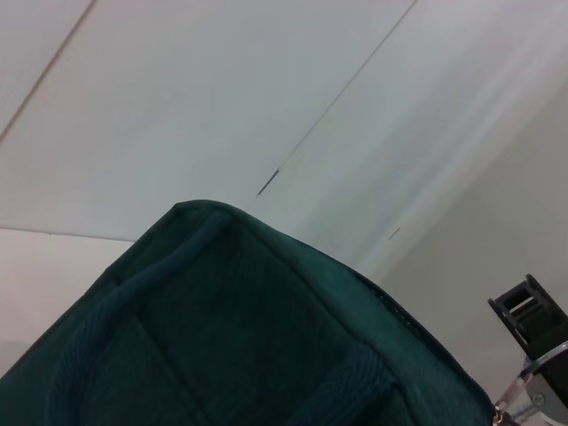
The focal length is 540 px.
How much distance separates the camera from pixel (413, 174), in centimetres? 121.7
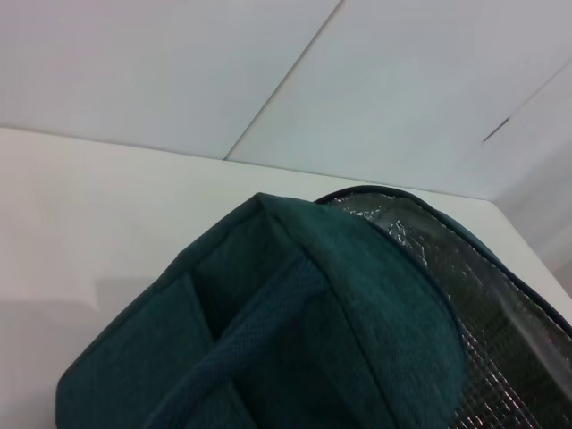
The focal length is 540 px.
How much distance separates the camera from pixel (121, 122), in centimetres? 43.1
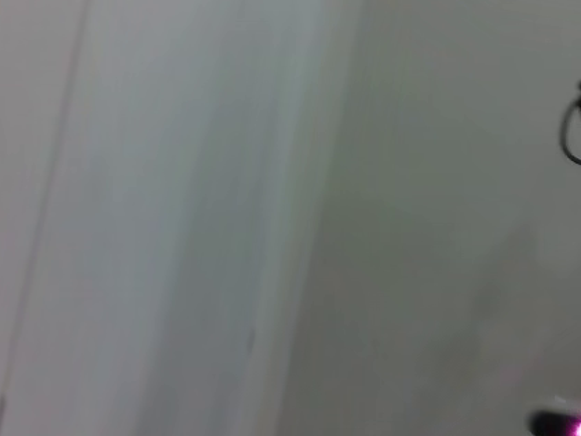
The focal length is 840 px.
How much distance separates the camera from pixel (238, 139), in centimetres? 125.1
